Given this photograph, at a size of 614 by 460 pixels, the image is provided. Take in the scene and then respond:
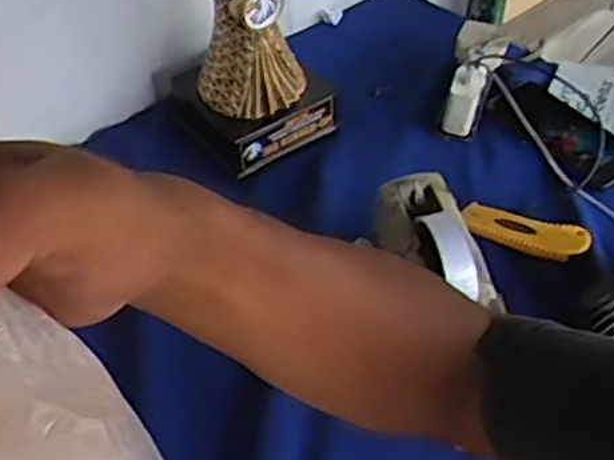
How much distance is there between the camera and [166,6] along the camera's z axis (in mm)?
821

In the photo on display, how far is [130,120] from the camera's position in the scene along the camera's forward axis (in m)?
0.893

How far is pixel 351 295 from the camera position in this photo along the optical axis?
13.16 inches

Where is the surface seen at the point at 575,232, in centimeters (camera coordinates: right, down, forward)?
(24.1, 0.2, 72.8)

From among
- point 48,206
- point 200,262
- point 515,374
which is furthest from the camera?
point 515,374

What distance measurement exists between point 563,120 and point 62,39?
1.740 feet

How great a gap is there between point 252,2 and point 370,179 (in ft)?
0.787

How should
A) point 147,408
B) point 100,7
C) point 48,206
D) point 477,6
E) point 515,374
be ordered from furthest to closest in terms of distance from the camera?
point 477,6, point 100,7, point 147,408, point 515,374, point 48,206

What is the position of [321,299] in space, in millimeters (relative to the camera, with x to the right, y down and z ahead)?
(5, 28, 324)

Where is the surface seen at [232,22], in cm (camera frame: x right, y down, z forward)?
(-7.1, -20.1, 74.4)

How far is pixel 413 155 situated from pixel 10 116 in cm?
42.1

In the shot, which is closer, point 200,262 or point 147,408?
point 200,262

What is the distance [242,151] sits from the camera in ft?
2.623

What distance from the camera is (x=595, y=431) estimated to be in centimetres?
35.5

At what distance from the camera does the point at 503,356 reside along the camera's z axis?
0.375m

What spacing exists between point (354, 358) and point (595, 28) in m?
1.625

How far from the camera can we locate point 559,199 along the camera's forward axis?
770 mm

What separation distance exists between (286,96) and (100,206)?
639 mm

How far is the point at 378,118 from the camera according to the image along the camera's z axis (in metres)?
0.848

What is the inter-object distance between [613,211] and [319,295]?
1.669ft

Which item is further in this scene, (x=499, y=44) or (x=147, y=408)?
(x=499, y=44)

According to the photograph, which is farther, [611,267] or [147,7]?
[147,7]

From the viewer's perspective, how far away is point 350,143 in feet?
2.760
